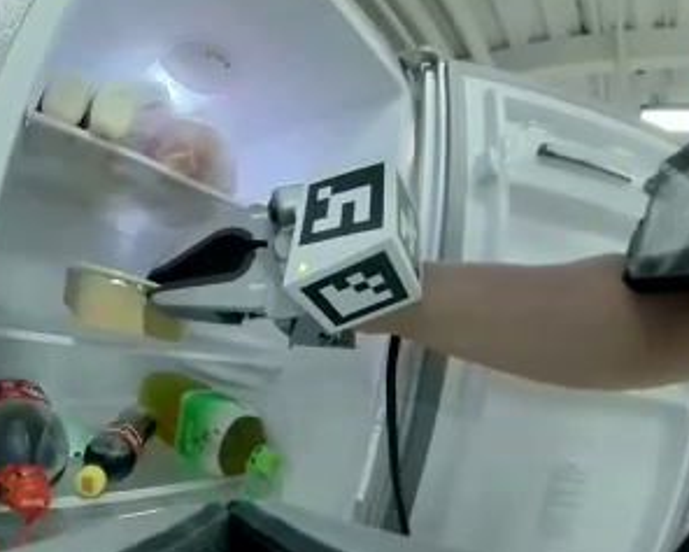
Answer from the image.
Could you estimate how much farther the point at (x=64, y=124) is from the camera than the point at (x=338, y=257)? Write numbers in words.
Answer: sixty-one millimetres
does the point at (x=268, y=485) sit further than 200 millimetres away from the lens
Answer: yes
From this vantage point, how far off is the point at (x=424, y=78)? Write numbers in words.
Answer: five hundred twenty-seven millimetres
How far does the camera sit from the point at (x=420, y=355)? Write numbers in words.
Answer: four hundred twenty-five millimetres
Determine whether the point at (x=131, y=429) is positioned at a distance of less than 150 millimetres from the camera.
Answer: no
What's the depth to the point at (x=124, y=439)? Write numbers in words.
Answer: three hundred twenty-four millimetres
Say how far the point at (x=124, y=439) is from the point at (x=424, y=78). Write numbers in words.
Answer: six hundred fifty millimetres
